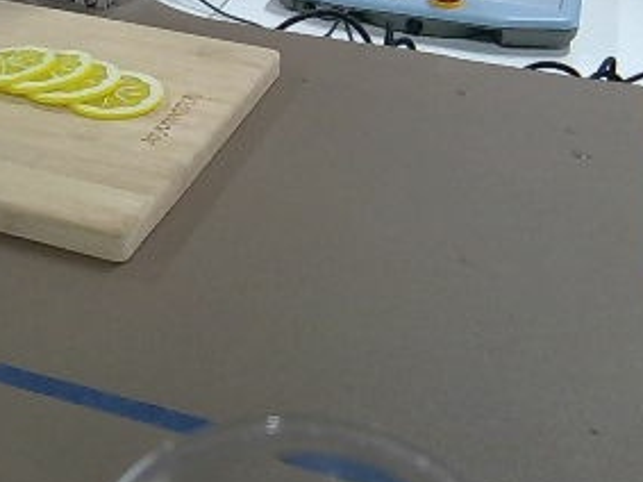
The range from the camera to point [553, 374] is 17.5 in.
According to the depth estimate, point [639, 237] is 21.4 in from the camera.
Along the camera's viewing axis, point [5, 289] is 17.8 in out.
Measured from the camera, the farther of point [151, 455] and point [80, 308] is point [80, 308].
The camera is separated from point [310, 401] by 16.3 in.
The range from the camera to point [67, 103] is 22.1 in.
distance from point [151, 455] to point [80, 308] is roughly 3.7 in
